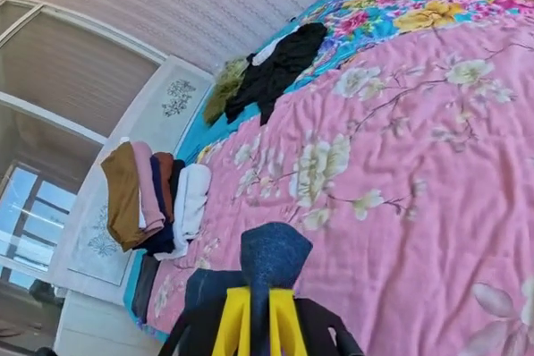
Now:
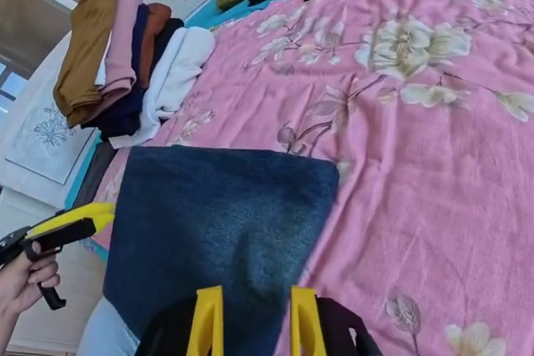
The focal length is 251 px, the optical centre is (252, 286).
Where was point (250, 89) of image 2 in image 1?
[237, 220]
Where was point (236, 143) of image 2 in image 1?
[234, 264]
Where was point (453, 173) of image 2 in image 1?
[325, 269]
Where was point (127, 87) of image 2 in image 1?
[161, 225]
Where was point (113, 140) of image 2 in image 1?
[156, 255]
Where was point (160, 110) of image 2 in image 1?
[186, 234]
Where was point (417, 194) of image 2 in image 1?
[309, 285]
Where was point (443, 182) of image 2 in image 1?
[320, 275]
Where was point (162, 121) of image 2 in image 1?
[189, 241]
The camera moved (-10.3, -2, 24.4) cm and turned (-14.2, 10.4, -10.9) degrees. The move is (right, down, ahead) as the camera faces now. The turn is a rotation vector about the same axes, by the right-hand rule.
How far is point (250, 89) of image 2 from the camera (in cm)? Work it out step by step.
In image 1: (237, 220)
Lens distortion: too large to triangulate
Depth by eye ~ 35.0 cm
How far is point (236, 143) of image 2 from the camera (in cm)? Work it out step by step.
In image 1: (234, 264)
Lens distortion: too large to triangulate
Depth by eye ~ 31.6 cm
